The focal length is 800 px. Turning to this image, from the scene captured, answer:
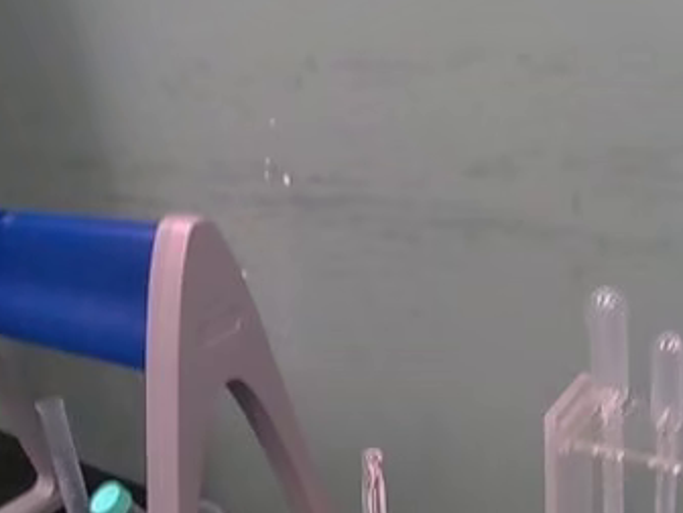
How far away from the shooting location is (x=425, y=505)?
83.7 cm

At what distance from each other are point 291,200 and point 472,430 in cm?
29.2

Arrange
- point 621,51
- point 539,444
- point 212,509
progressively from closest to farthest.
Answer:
point 212,509, point 621,51, point 539,444

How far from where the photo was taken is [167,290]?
353 mm

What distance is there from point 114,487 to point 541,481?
0.43m

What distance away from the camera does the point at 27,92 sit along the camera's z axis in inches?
40.72

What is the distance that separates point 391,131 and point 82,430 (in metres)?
0.74

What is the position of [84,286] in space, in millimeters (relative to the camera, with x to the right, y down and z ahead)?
(-128, 15, 396)

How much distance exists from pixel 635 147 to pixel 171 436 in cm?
41.6

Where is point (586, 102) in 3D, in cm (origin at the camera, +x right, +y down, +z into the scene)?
(18.5, -11.5, 61.5)

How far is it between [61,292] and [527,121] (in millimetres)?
398

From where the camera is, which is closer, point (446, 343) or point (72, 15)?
point (446, 343)

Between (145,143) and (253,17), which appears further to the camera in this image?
(145,143)

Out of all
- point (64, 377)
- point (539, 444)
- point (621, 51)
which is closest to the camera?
point (621, 51)

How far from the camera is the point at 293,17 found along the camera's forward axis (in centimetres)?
75.4

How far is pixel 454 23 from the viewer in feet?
2.17

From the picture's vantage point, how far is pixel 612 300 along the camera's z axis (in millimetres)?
312

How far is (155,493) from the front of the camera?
364 mm

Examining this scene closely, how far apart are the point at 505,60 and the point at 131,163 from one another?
1.621ft

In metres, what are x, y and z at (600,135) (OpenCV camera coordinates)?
(0.197, -0.091, 0.616)

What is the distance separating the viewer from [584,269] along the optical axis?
0.65m

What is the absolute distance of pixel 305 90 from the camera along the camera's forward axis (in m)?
0.77
